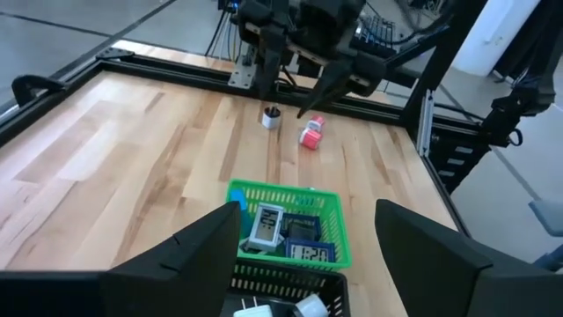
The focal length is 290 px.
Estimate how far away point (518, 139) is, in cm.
73.0
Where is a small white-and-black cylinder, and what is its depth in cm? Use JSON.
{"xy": [272, 118], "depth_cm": 56.9}
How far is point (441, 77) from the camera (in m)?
0.622
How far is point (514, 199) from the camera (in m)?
1.918
